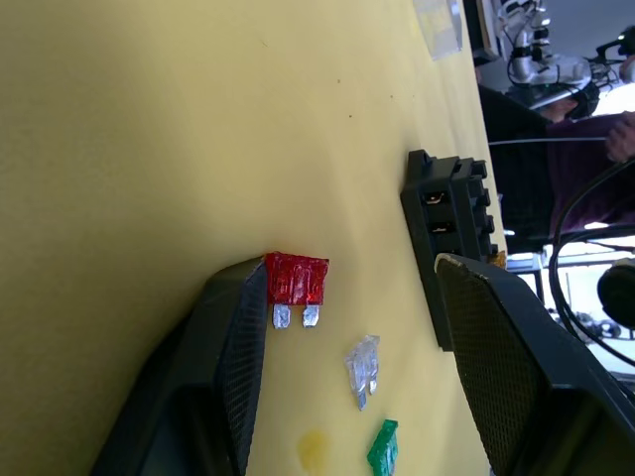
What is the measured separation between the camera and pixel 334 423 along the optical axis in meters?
0.107

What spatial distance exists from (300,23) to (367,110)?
47 millimetres

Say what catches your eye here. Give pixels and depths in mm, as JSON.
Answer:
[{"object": "red fuse", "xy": [297, 281], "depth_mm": 98}]

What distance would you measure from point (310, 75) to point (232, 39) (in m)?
0.033

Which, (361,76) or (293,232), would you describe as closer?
(293,232)

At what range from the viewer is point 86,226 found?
0.058 m

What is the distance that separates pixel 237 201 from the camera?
85mm

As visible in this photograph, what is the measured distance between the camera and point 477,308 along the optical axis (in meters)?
0.075

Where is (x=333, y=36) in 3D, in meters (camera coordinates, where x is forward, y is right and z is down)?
(0.135, 0.006, -0.069)

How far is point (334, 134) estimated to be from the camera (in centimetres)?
12.6

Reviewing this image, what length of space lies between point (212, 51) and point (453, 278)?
72 mm

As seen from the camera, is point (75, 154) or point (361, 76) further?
point (361, 76)

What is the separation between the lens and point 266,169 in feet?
0.309

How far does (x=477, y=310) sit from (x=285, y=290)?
43mm

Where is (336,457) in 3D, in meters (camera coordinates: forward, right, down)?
(0.105, 0.005, 0.060)

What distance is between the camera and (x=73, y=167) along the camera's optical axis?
0.186ft

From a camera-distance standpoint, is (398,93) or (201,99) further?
(398,93)

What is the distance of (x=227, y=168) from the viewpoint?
83mm
